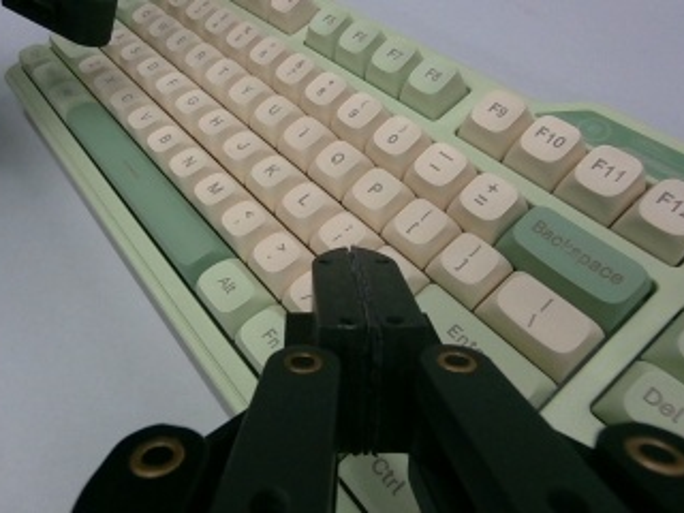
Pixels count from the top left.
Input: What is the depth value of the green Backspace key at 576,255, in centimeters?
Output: 12.7
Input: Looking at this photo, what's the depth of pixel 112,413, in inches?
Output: 6.0
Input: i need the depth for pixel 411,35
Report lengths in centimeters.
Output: 24.3
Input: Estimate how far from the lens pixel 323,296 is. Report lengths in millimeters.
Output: 86
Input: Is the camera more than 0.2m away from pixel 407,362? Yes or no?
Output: No
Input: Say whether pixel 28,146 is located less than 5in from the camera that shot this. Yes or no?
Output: No
